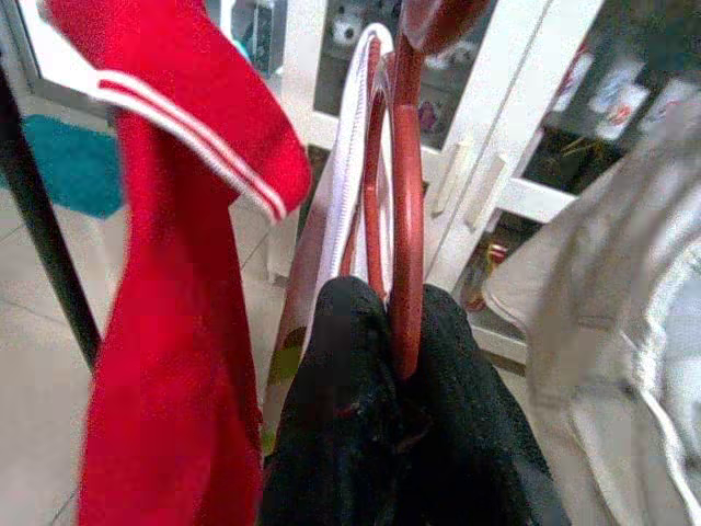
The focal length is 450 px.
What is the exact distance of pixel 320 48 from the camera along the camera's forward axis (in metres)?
0.683

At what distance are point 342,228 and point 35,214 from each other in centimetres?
32.3

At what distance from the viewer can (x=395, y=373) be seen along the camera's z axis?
0.068 m

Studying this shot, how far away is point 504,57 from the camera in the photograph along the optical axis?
24.25 inches

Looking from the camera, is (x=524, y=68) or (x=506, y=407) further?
(x=524, y=68)

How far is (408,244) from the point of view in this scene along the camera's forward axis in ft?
0.219

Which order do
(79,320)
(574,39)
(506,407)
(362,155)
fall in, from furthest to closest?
(574,39) > (79,320) > (362,155) > (506,407)

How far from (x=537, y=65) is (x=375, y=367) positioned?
2.184ft

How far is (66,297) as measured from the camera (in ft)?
1.370

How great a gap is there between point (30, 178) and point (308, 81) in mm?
471

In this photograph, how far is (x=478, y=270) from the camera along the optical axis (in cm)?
90.1

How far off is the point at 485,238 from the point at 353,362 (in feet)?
2.732

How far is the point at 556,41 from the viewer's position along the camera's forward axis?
1.927ft

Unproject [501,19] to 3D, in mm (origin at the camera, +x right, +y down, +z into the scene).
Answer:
(203, -316, 589)

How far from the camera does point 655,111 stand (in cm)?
68.7

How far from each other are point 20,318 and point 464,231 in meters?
0.895

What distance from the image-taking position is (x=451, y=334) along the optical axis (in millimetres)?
72

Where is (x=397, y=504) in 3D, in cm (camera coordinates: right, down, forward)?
(0.7, 3.3, 6.0)

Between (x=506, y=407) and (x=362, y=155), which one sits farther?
(x=362, y=155)

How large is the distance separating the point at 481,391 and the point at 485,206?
72.1 centimetres

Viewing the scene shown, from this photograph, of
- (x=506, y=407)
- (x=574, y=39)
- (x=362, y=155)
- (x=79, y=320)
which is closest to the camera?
(x=506, y=407)

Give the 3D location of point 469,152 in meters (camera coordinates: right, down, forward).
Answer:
(0.192, -0.167, 0.708)
